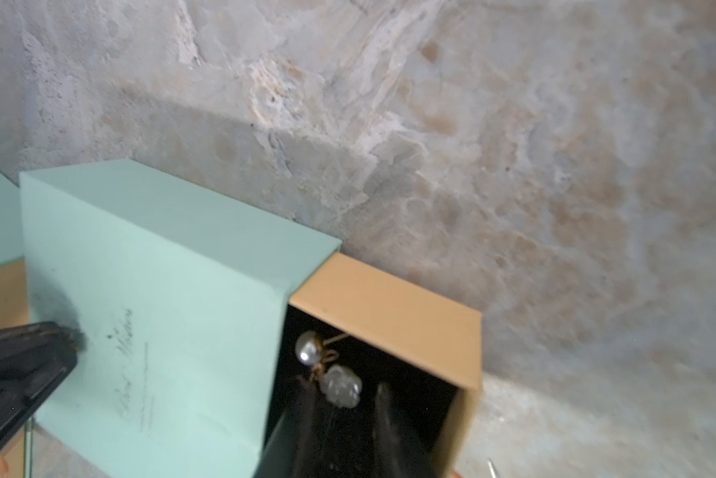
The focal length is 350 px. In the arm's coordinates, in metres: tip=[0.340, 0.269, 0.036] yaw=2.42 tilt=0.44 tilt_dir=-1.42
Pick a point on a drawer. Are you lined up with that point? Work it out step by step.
Drawer: at (390, 308)
Spot straight below the gripper: (351, 404)
Offset right in the picture ≈ 0.010 m
Offset up in the picture ≈ 0.027 m
Picture right, in the arm's axes = (cos(yaw), sin(yaw)) = (cos(2.42), sin(2.42)) = (-0.751, 0.661)
Picture up, in the arm's axes = (-sin(yaw), cos(yaw)) = (-0.661, -0.751)
Move = offset right × picture right + offset up × picture up = 0.010 × (-0.751, 0.661) + 0.027 × (-0.661, -0.751) = (-0.025, -0.014) m
Goal = tip + move = (0.340, 0.269) + (-0.025, -0.014) = (0.315, 0.255) m
Distance to move = √((-0.025)² + (-0.014)²) = 0.029 m
Lined up (within 0.02 m)? 0.029 ≥ 0.02, so no
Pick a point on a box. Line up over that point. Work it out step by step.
Box: at (152, 291)
Spot straight below the gripper: (351, 404)
Offset right in the picture ≈ -0.053 m
Offset up in the picture ≈ 0.028 m
Picture right, in the arm's axes = (cos(yaw), sin(yaw)) = (cos(2.42), sin(2.42)) = (-0.751, 0.661)
Picture up, in the arm's axes = (-sin(yaw), cos(yaw)) = (-0.661, -0.751)
Move = offset right × picture right + offset up × picture up = -0.053 × (-0.751, 0.661) + 0.028 × (-0.661, -0.751) = (0.021, -0.056) m
Goal = tip + move = (0.340, 0.269) + (0.021, -0.056) = (0.361, 0.213) m
Distance to move = √(0.021² + (-0.056)²) = 0.060 m
Already lined up (within 0.02 m)? 0.060 ≥ 0.02, so no
